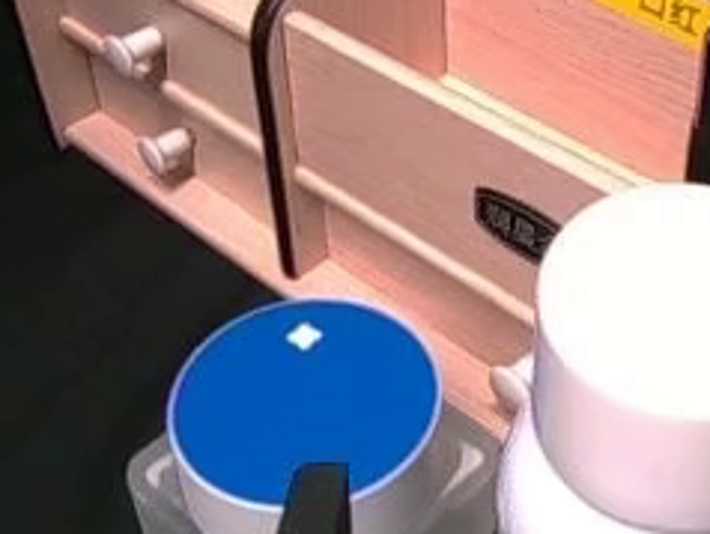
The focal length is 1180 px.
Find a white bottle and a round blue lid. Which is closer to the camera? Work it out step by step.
White bottle: pixel (663, 472), depth ~ 12.9 cm
Round blue lid: pixel (311, 380), depth ~ 23.5 cm
Comparison: 12.9 < 23.5
Answer: white bottle
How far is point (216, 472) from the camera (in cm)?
21.7
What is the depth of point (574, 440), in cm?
13.4
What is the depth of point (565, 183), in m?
0.238
